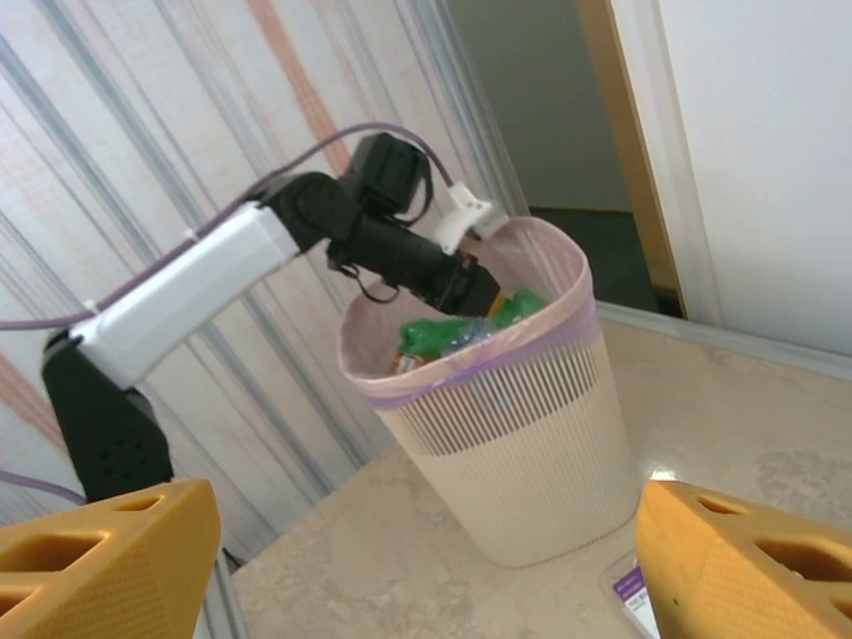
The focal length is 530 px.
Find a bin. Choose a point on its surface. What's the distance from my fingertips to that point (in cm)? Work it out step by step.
Where the fingertips would meet: pixel (426, 505), depth ≈ 9.4 cm
Bin: pixel (510, 425), depth ≈ 44.2 cm
Forward = object depth - fingertip depth = 44.2 - 9.4 = 34.8 cm
Right of the fingertips ≈ 7.3 cm
Down from the fingertips ≈ 5.8 cm
Total distance = √(forward² + right² + down²) = √(34.8² + 7.3² + 5.8²) = 36.0 cm
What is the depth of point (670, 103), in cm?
68.4
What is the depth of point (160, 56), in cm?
65.4
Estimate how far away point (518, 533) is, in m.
0.516
